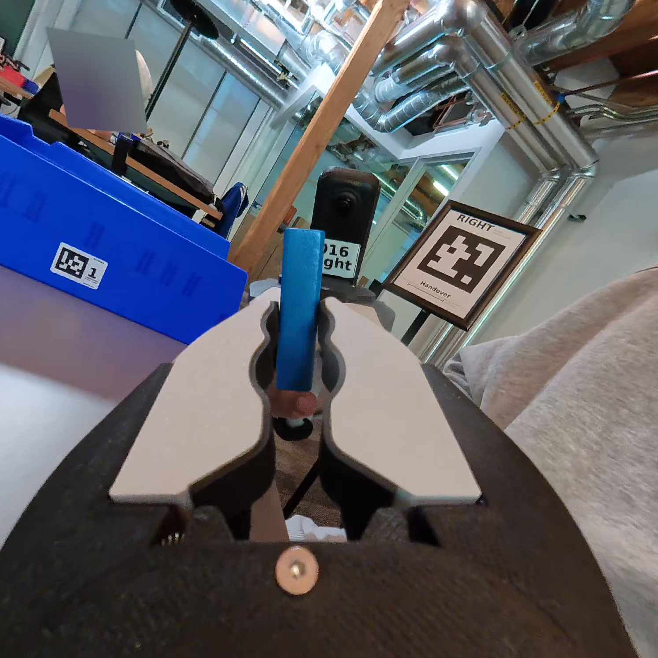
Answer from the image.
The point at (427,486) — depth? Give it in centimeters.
about 6.7 centimeters

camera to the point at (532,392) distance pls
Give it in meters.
about 0.333 meters

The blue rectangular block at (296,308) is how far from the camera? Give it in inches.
about 5.1 inches

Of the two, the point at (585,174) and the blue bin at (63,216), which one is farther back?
the point at (585,174)

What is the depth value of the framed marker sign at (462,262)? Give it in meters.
about 0.916 meters

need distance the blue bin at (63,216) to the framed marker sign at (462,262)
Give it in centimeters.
about 84.1 centimeters

